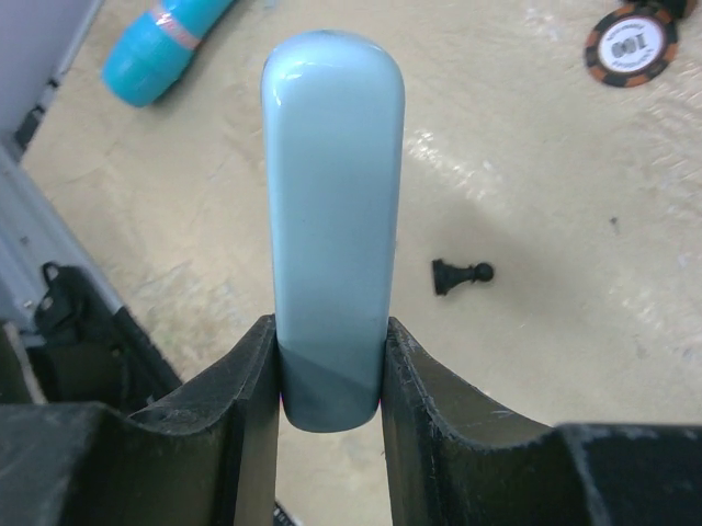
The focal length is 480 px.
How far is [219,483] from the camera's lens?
6.4cm

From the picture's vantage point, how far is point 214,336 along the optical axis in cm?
34.0

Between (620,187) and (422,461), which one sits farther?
(620,187)

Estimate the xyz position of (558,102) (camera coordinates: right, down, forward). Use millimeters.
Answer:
(109, -84, 252)

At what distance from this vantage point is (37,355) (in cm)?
30.7

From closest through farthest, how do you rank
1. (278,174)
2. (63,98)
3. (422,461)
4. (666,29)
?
(422,461), (278,174), (666,29), (63,98)

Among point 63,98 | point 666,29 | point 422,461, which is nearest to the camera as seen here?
point 422,461

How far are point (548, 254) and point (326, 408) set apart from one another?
17.6 centimetres

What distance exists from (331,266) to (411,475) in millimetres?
45

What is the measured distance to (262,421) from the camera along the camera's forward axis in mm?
94

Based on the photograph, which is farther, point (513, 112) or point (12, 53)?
point (12, 53)

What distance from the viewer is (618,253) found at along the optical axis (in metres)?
0.240

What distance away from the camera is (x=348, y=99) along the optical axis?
87 millimetres

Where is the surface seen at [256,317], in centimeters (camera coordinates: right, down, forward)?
(-6.6, 3.7, 32.6)

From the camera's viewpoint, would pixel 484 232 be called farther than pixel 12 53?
No

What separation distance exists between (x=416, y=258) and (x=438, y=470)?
8.67 inches

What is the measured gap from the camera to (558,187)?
251 mm

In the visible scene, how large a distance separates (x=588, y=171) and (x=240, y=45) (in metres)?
0.244

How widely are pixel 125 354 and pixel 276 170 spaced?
323 mm

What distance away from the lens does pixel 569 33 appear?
0.824ft

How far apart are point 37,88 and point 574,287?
520 millimetres

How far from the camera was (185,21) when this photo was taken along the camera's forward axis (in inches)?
12.57

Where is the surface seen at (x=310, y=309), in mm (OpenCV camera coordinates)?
(-9, 11, 109)
